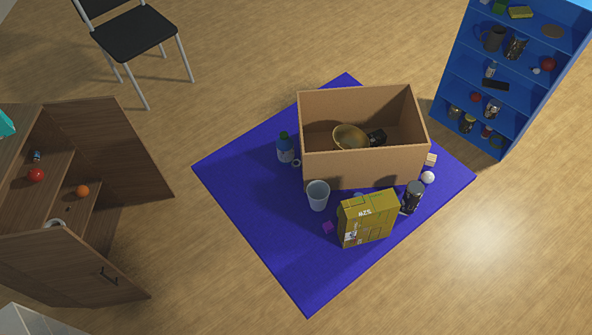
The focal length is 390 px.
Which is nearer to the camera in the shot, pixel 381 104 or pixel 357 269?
pixel 357 269

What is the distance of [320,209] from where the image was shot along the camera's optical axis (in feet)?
4.20

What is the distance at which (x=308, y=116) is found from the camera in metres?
1.40

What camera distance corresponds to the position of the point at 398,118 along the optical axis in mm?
1443

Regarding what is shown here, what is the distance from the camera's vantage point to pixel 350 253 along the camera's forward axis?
1213 millimetres

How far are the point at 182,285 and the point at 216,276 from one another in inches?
7.17

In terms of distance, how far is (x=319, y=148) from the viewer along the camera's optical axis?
1434 mm

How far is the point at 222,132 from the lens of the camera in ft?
8.62

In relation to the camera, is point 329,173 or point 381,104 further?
point 381,104

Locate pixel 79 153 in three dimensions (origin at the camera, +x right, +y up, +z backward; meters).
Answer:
(-1.055, 0.070, -1.919)

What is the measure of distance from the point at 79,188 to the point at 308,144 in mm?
1288

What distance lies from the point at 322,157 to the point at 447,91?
161.8cm

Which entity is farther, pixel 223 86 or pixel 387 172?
pixel 223 86

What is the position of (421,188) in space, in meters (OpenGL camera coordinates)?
(0.373, -0.063, -1.175)

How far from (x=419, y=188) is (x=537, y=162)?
1643 millimetres

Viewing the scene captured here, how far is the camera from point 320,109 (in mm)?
1369

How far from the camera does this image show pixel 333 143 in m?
1.30
